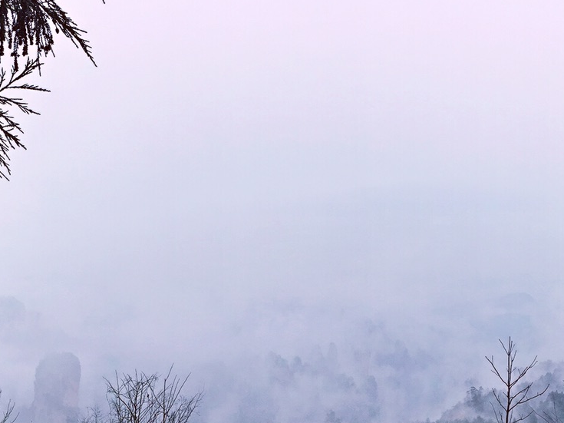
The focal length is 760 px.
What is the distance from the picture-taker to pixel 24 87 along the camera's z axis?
485 centimetres

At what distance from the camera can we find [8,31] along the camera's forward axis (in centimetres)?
466

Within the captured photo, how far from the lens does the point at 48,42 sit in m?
4.80

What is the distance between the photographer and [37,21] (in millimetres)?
4721

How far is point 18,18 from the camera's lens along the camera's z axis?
4.64m

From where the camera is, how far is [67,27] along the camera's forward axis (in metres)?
4.84
